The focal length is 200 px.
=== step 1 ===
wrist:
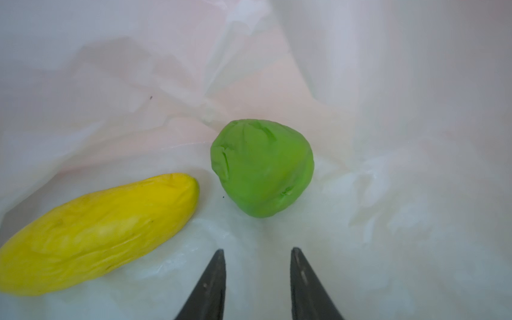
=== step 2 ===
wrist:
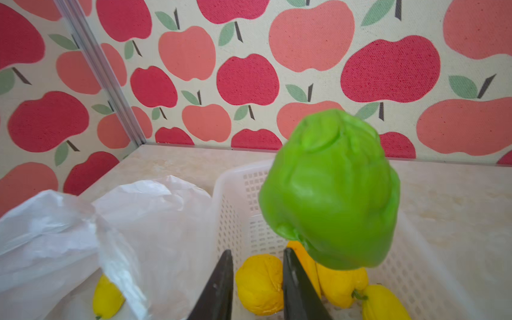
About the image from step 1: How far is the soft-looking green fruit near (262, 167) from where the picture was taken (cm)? 14.1 centimetres
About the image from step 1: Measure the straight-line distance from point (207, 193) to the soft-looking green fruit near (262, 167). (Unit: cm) 7.5 centimetres
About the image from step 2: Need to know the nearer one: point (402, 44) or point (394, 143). point (402, 44)
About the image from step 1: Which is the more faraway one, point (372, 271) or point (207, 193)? point (207, 193)
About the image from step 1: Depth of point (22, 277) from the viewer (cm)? 11.7 centimetres
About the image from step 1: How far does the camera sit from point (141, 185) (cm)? 15.5 centimetres
